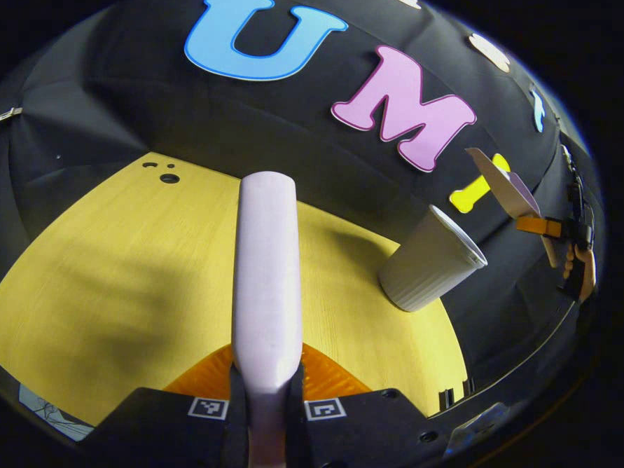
I want to know how far the spot at pixel (190, 80) is from the spot at pixel (316, 213).
[A] 37 cm [B] 62 cm
=> [B]
Estimate the distance between the camera and the spot at pixel (420, 369).
[A] 9 cm [B] 40 cm [C] 4 cm [D] 19 cm
=> [B]
From the spot at pixel (420, 369), how far is the spot at pixel (304, 232)?
[A] 74 cm [B] 52 cm
=> [B]
